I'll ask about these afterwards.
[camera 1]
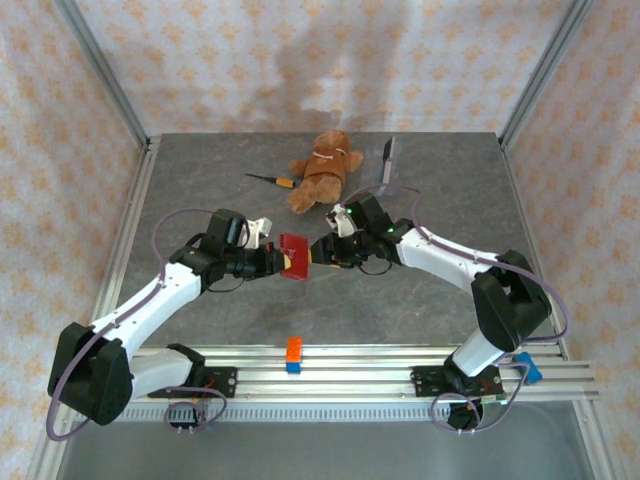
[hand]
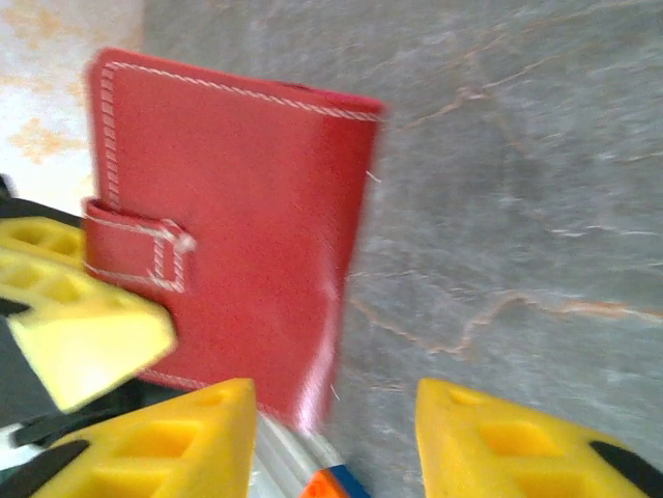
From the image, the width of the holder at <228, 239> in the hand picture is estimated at 7.5 centimetres.
